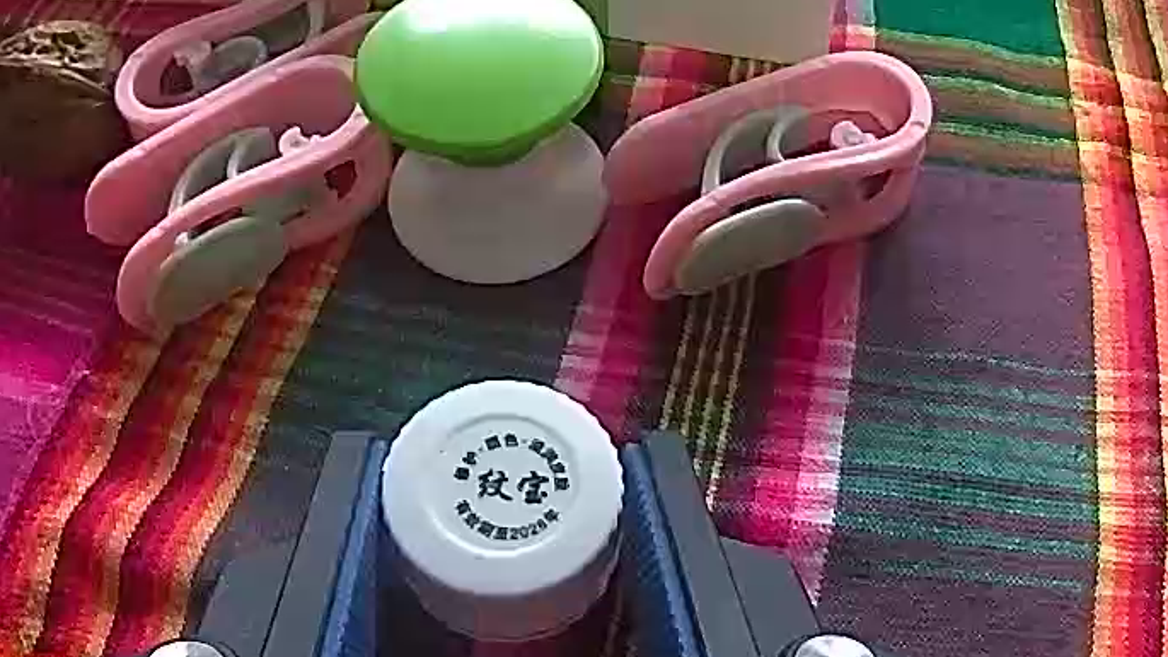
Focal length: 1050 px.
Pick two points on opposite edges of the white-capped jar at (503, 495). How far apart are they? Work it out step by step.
Physical size ≈ 3.0 cm
Opposite edges: (503, 381), (503, 640)
Apparent size = 640 − 381 = 259 px
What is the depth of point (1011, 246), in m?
0.14
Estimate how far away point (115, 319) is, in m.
0.15
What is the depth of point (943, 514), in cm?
12.1
